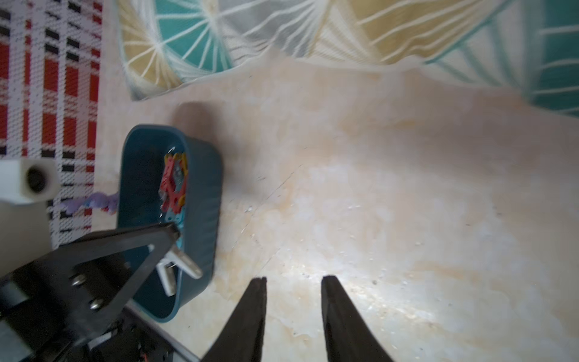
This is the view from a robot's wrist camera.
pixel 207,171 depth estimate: 27.0 cm
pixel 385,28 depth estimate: 11.1 cm
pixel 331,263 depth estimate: 23.2 cm
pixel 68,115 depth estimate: 49.7 cm
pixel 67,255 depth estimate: 14.4 cm
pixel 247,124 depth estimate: 28.7 cm
